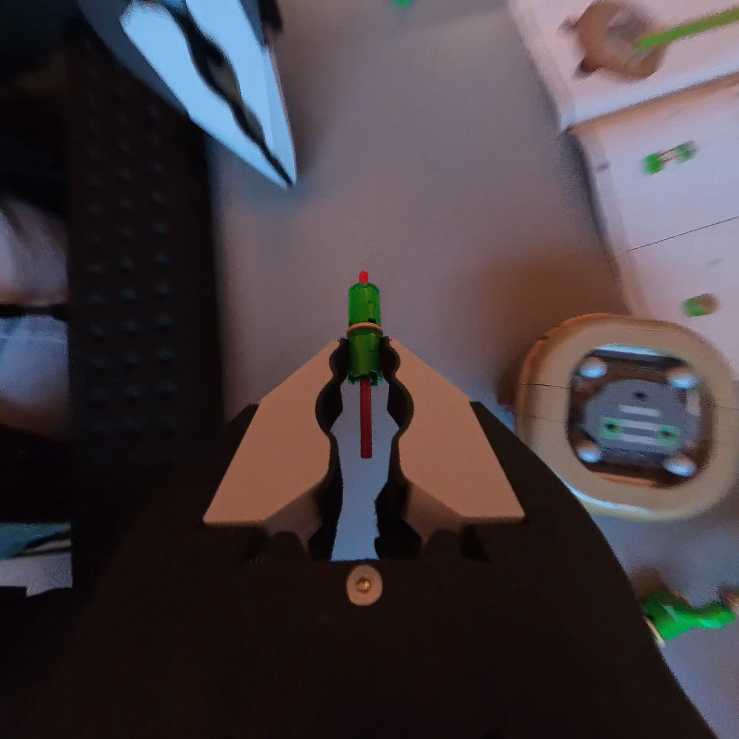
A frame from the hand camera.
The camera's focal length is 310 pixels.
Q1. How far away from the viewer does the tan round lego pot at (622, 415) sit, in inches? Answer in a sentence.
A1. In camera coordinates, the tan round lego pot at (622, 415) has a depth of 5.7 inches.

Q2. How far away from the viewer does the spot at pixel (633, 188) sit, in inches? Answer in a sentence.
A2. In camera coordinates, the spot at pixel (633, 188) has a depth of 7.8 inches.

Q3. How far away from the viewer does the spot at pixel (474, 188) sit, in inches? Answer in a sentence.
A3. In camera coordinates, the spot at pixel (474, 188) has a depth of 8.5 inches.

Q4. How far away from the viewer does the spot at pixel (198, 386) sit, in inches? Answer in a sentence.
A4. In camera coordinates, the spot at pixel (198, 386) has a depth of 7.8 inches.

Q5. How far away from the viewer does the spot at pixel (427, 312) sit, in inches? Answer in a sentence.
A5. In camera coordinates, the spot at pixel (427, 312) has a depth of 8.3 inches.

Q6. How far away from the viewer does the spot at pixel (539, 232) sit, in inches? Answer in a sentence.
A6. In camera coordinates, the spot at pixel (539, 232) has a depth of 8.3 inches.

